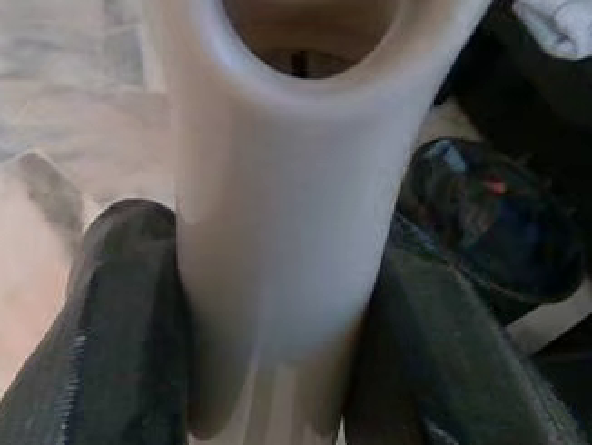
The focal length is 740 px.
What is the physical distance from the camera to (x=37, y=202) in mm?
1070

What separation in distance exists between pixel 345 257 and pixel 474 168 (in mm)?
1089

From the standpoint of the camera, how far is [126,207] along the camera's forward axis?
0.093 metres

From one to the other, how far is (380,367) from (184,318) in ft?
0.068

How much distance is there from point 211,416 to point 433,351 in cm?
3.1

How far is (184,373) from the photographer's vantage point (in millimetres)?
74

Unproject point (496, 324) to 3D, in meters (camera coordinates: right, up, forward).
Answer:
(0.019, -0.010, 0.074)

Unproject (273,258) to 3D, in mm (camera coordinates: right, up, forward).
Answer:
(-2, -3, 67)

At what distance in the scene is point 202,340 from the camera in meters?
0.078

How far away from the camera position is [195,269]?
7.3 cm

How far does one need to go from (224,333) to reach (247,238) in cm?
1.4

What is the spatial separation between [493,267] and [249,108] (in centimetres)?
100.6

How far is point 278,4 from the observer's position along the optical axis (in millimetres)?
65

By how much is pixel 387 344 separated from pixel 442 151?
3.501 ft

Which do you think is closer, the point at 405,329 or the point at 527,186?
the point at 405,329

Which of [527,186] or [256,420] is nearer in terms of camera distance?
[256,420]

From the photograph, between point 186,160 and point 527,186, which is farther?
point 527,186

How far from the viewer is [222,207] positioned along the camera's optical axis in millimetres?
65

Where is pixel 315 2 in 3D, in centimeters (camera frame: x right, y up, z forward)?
(0.2, 1.9, 6.5)

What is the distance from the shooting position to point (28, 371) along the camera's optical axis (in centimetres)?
7.3

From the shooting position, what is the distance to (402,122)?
63mm

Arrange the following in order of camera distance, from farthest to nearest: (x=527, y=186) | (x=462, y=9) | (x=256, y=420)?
(x=527, y=186) > (x=256, y=420) > (x=462, y=9)

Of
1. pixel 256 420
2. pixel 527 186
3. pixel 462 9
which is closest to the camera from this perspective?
pixel 462 9
